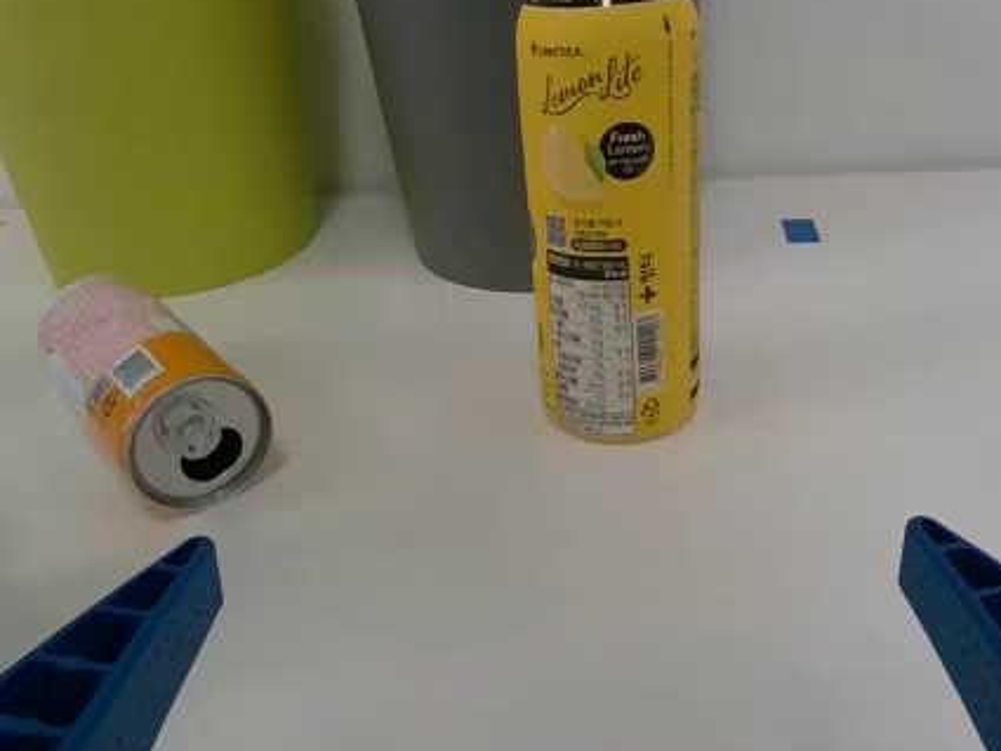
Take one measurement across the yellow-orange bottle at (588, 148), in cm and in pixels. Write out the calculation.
Real size ≈ 5.9 cm
Opposite edges: (522, 149), (694, 147)
Size in the image = √((694 - 522)² + (149 - 147)²) = 172 px
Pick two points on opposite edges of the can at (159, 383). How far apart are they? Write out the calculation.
Real size ≈ 4.9 cm
Opposite edges: (99, 444), (201, 342)
Size in the image = √((201 - 99)² + (444 - 342)²) = 144 px
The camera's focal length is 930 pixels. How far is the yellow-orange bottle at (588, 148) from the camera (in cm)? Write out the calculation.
Depth = focal length × real size / size in the image = 930 × 5.9 / 172 = 31.9 cm
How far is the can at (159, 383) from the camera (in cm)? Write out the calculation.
Depth = focal length × real size / size in the image = 930 × 4.9 / 144 = 31.6 cm
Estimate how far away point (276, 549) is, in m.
0.314
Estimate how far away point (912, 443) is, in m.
0.347
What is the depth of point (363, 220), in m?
0.608
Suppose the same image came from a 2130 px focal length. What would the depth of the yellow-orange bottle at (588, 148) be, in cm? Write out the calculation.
Depth = focal length × real size / size in the image = 2130 × 5.9 / 172 = 73.1 cm
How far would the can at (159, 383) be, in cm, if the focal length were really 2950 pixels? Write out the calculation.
Depth = focal length × real size / size in the image = 2950 × 4.9 / 144 = 100.4 cm
